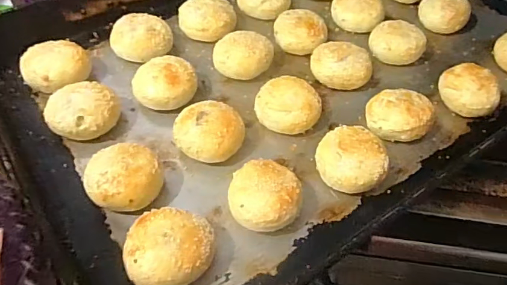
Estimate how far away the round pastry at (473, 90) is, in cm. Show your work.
Edges: (438, 90), (501, 90)
Real span ≈ 6.4 cm
Span in the image = 501 − 438 = 63 px
Focal length ≈ 440 px
Distance = focal length × real span ÷ span in the image = 440 × 6.4 ÷ 63 = 44.7 cm
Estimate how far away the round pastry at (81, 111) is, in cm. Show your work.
Edges: (43, 111), (120, 111)
Real span ≈ 7.0 cm
Span in the image = 120 − 43 = 77 px
Distance = focal length × real span ÷ span in the image = 440 × 7.0 ÷ 77 = 40.0 cm
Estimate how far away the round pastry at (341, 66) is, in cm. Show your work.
Edges: (309, 66), (372, 66)
Real span ≈ 6.7 cm
Span in the image = 372 − 309 = 63 px
Distance = focal length × real span ÷ span in the image = 440 × 6.7 ÷ 63 = 46.8 cm
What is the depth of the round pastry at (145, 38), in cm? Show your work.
Edges: (109, 38), (173, 38)
Real span ≈ 6.8 cm
Span in the image = 173 − 109 = 64 px
Distance = focal length × real span ÷ span in the image = 440 × 6.8 ÷ 64 = 46.8 cm
